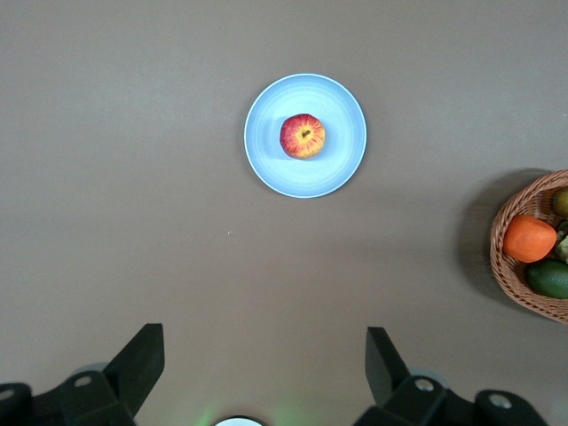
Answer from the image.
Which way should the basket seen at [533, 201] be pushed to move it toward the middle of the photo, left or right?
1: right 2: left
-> 2
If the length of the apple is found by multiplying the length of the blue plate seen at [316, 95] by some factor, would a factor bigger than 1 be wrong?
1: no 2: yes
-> 2
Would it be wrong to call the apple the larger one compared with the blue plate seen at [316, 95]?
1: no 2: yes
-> 2
